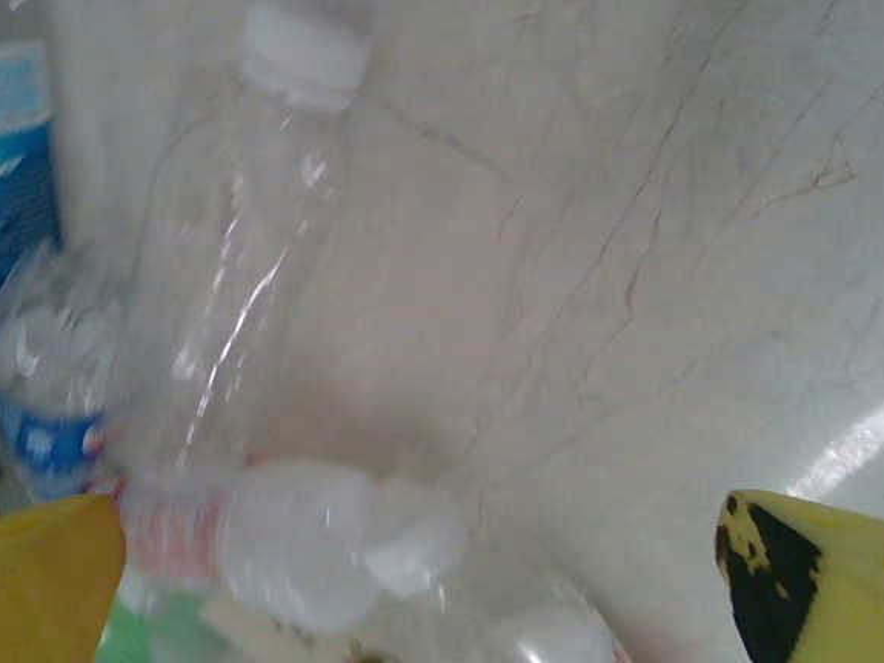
> Distance, please: fingertips to the white cap at (303, 56). Report lengths in cm. Just the number.
10.9
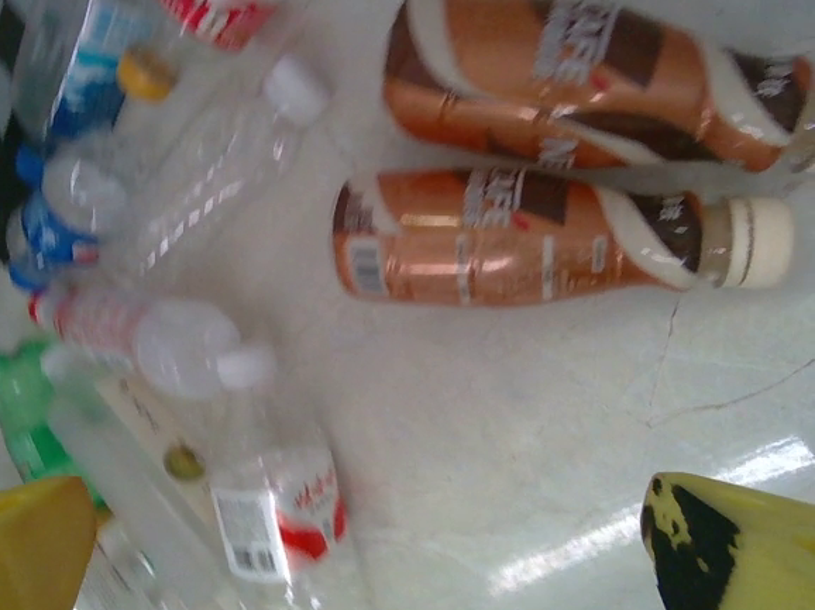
> Distance, please: fingertips to the green bottle. Report lengths in cm. Just the number.
40.7
